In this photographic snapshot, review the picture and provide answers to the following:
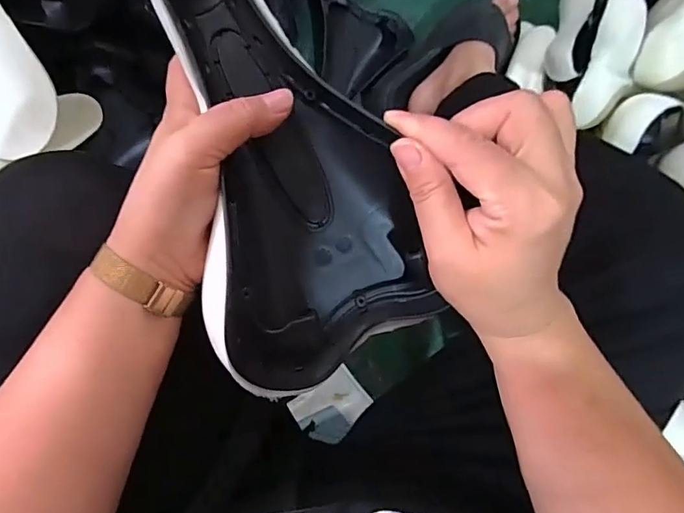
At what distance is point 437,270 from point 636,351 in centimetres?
26.6

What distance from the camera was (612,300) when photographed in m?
0.45

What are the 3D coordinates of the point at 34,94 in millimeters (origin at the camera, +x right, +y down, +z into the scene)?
(-266, -140, 402)

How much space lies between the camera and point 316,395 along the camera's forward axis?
1.864 feet

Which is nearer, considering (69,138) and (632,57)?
(69,138)

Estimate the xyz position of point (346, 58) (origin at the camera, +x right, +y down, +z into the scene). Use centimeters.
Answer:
(0.1, -29.5, 75.3)

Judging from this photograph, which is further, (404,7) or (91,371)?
(404,7)

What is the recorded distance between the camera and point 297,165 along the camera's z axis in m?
0.28

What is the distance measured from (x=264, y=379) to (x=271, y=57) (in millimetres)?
176

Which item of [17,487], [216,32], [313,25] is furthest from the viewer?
[313,25]

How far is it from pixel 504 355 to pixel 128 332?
0.20 metres

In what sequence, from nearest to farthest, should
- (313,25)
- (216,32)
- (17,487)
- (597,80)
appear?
(17,487)
(216,32)
(597,80)
(313,25)

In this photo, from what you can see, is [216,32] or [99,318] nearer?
[99,318]

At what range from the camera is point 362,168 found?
28.7cm

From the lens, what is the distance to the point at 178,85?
272mm

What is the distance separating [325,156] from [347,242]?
0.167ft

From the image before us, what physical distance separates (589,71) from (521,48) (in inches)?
5.04

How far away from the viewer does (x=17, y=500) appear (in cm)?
21.9

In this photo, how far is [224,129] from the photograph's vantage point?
0.23m

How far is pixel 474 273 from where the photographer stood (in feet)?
0.79

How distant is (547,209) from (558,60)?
1.636 feet

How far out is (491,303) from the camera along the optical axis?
0.822 feet

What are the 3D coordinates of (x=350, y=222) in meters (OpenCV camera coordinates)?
(0.003, -0.019, 0.291)
